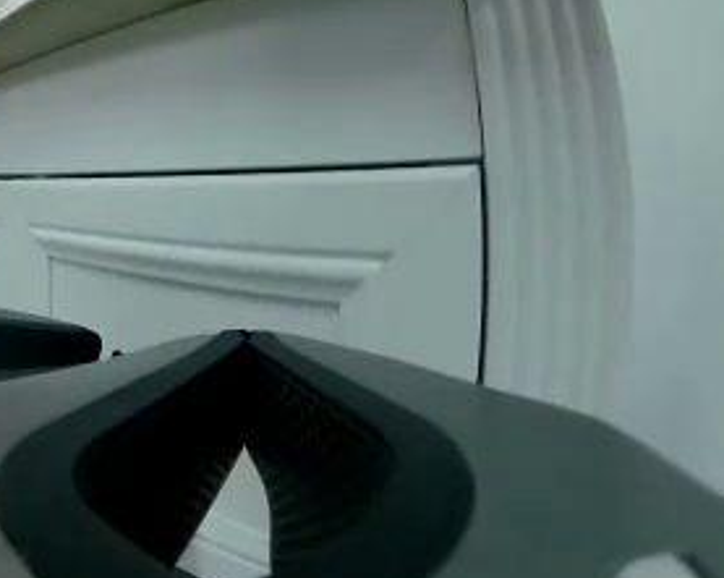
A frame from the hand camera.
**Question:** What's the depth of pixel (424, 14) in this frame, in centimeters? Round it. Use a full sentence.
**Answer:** The z-distance from the camera to pixel (424, 14) is 13 centimeters.

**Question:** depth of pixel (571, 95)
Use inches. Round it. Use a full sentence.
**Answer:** From the lens, pixel (571, 95) is about 5 inches away.

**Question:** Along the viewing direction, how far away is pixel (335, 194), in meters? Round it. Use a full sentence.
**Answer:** From where the picture was taken, pixel (335, 194) is about 0.15 meters away.

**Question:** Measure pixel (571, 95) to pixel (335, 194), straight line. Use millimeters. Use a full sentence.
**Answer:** A string stretched from pixel (571, 95) to pixel (335, 194) would measure 94 millimeters.

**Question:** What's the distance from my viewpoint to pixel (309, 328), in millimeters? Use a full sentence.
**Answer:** The range from the camera to pixel (309, 328) is 169 millimeters.

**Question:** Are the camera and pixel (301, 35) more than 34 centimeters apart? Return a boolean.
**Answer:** False

